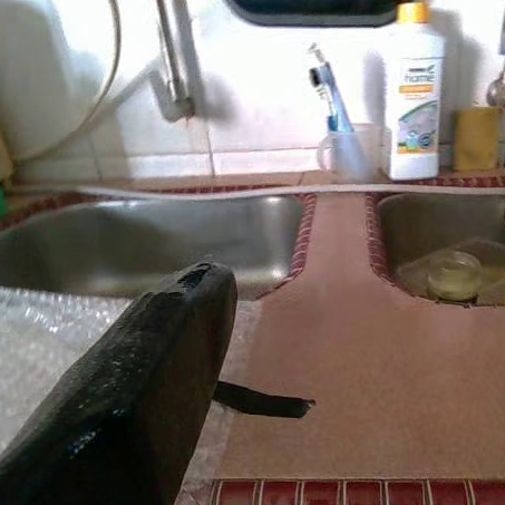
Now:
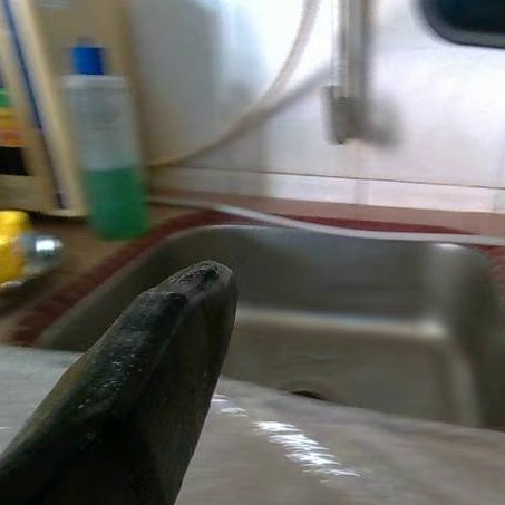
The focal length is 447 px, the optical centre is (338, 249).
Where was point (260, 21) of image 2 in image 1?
[90, 21]
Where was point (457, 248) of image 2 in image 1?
[280, 198]
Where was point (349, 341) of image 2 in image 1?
hidden
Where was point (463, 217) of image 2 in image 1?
[296, 175]
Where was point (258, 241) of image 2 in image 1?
[116, 214]
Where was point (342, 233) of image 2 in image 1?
[187, 198]
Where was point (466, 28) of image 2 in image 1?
[262, 12]
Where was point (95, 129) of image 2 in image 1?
out of view
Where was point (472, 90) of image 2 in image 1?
[285, 65]
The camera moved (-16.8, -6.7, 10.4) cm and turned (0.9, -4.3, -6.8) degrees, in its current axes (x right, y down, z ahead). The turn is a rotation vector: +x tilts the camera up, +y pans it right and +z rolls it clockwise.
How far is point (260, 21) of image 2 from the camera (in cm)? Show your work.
Same point in image 1: (90, 21)
Lens distortion: small
With the camera's turn undone = (90, 21) rotated by (-0.9, 4.3, 6.8) degrees = (161, 13)
Disparity in x = 161 - 260 = -99 px
Pixels from centre = 161 - 338 = -177 px
Depth = (focal length · move right - pixels from centre · move ahead) / disparity = (447 · (-16.8) - (-177) · 10.4) / (-99) = (-7509.6 - (-1840.8)) / (-99) = -5668.8 / (-99) = 57.3 cm
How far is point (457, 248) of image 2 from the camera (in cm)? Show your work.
Same point in image 1: (280, 198)
Lens distortion: small
With the camera's turn undone = (280, 198) rotated by (-0.9, 4.3, 6.8) degrees = (320, 201)
Disparity in x = 320 - 457 = -137 px
Pixels from centre = 320 - 338 = -18 px
Depth = (focal length · move right - pixels from centre · move ahead) / disparity = (447 · (-16.8) - (-18) · 10.4) / (-137) = (-7509.6 - (-187.2)) / (-137) = -7322.4 / (-137) = 53.4 cm
